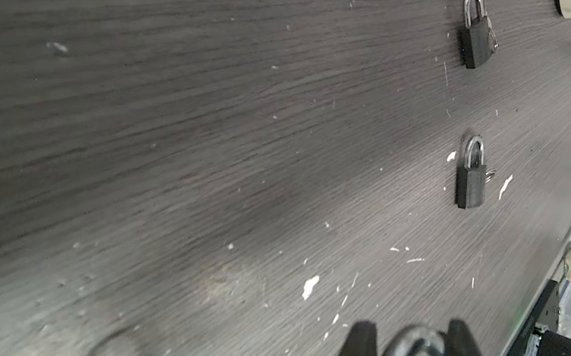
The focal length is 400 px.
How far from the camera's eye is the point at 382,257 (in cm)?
23.4

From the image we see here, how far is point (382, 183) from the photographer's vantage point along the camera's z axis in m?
0.23

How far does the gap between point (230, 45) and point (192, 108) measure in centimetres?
2.6

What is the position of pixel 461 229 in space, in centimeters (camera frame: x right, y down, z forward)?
(13.6, 3.9, 29.3)

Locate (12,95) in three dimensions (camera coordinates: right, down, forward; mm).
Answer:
(-67, -22, 127)

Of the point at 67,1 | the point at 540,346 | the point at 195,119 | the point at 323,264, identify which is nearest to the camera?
the point at 67,1

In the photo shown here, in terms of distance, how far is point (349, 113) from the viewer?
0.20 m

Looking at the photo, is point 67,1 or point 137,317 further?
point 137,317

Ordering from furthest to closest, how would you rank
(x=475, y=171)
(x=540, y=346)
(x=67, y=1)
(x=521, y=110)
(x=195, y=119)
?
1. (x=540, y=346)
2. (x=521, y=110)
3. (x=475, y=171)
4. (x=195, y=119)
5. (x=67, y=1)

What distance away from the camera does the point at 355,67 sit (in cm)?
19.6

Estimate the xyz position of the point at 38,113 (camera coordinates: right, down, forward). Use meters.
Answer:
(-0.063, -0.018, 0.130)

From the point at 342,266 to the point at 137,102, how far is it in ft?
0.40

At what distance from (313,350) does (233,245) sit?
2.94 inches

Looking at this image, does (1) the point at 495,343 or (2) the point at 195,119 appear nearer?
(2) the point at 195,119

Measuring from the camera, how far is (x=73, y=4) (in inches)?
5.06

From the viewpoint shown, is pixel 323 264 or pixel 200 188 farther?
pixel 323 264

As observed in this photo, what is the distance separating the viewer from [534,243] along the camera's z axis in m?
0.41

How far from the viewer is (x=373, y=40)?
20.2cm

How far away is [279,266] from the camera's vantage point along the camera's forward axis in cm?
18.9

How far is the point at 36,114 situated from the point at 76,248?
0.123ft

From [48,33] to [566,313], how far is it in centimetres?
63.8

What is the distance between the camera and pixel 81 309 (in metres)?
0.15

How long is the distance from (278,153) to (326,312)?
0.276ft
